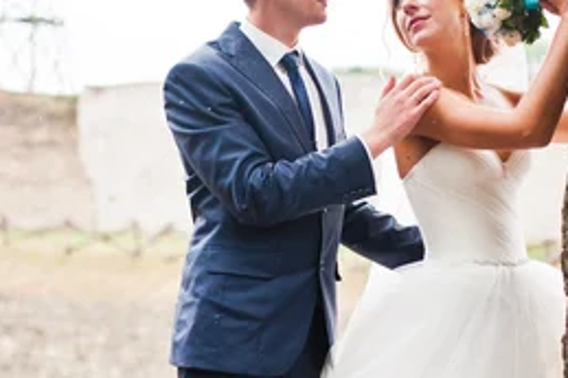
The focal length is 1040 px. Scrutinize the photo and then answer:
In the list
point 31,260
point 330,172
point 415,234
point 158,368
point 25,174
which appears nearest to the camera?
point 330,172

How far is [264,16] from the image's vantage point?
350 centimetres

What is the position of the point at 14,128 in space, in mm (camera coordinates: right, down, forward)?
(-7413, -1644, 28818)

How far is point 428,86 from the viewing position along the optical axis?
310 centimetres

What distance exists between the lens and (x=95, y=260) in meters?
20.9

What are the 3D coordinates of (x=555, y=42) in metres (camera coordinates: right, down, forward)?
(0.74, -0.39, 2.89)

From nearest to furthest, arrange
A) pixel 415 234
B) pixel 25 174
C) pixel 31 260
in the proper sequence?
pixel 415 234, pixel 31 260, pixel 25 174

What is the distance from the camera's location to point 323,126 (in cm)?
357

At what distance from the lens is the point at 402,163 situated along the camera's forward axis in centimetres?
340

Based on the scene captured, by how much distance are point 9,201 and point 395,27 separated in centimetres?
2615

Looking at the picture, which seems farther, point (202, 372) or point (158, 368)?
point (158, 368)

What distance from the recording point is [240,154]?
124 inches

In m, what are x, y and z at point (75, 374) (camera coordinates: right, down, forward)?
(-3.52, 3.12, 17.37)

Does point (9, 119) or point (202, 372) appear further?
point (9, 119)

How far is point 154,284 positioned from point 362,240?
51.2 feet

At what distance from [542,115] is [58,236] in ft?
72.5

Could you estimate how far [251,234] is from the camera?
327 centimetres

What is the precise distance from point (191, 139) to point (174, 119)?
110 millimetres

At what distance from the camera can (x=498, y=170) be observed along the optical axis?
131 inches

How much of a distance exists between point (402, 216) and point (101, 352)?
14.1 metres

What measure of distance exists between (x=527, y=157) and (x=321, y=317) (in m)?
0.85

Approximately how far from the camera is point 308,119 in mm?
3473

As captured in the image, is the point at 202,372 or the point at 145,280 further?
the point at 145,280
